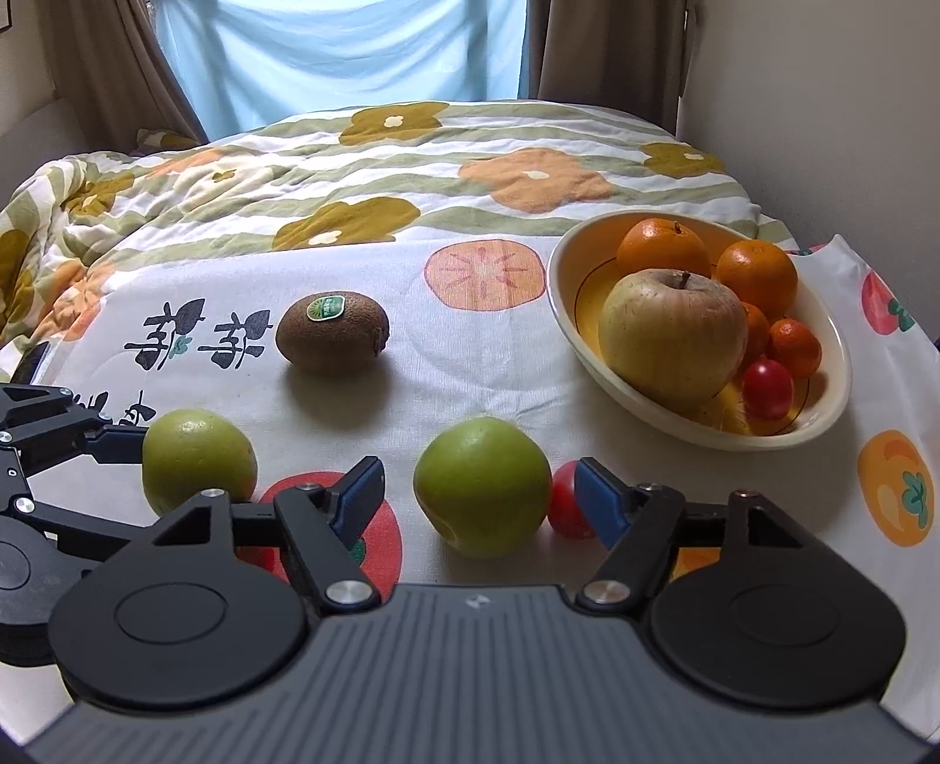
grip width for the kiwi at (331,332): 4.4 centimeters.
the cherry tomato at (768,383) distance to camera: 18.9 centimeters.
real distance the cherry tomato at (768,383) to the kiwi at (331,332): 22.6 centimeters.
